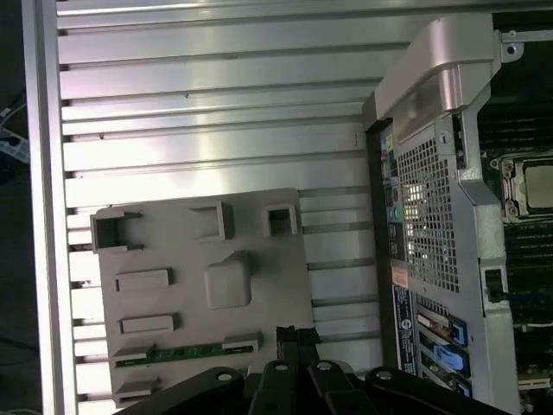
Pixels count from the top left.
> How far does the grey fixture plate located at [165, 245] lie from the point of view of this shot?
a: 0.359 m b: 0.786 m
a
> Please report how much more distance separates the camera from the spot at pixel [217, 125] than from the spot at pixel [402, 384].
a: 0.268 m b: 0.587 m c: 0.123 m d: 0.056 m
a
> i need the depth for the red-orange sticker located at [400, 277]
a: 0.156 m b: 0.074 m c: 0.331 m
c
